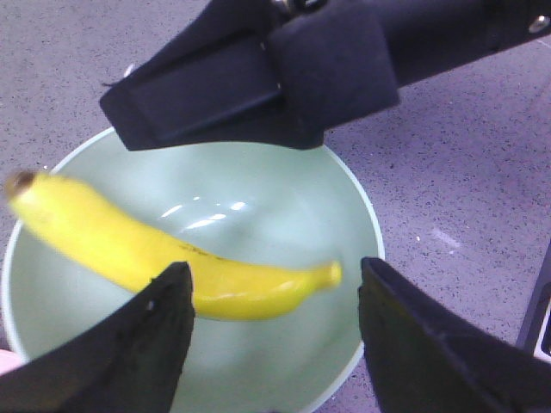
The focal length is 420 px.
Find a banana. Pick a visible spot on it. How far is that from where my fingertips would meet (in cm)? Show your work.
Where the fingertips would meet: at (274, 310), depth ≈ 11.6 cm
Banana: at (130, 245), depth ≈ 23.3 cm
Ahead = object depth - fingertip depth = 23.3 - 11.6 = 11.7 cm
Right of the fingertips ≈ -7.9 cm
Down from the fingertips ≈ -0.2 cm
Distance = sqrt(ahead^2 + right^2 + down^2) = sqrt(11.7^2 + (-7.9)^2 + (-0.2)^2) = 14.1 cm
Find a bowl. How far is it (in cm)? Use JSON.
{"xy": [259, 190], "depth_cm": 31.6}
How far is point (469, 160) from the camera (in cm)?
41.5
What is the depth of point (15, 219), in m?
0.32
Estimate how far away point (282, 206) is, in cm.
31.2
